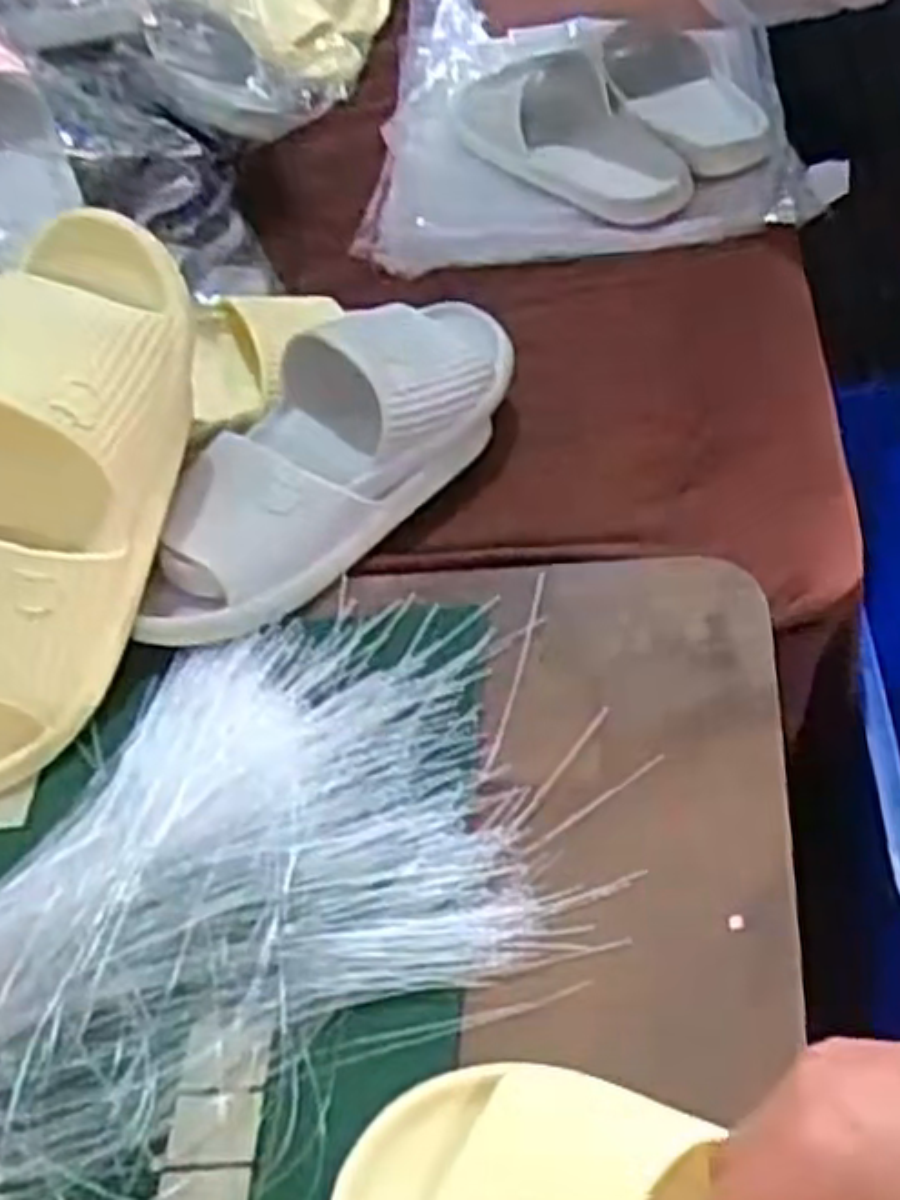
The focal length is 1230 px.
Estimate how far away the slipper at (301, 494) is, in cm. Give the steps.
Edges: (134, 640), (498, 323)
True span across the view ≈ 28.7 cm
Apparent span = √((498 - 134)² + (640 - 323)²) = 483 px
Distance from the camera = focal length × true span / apparent span = 1230 × 28.7 / 483 = 73.1 cm
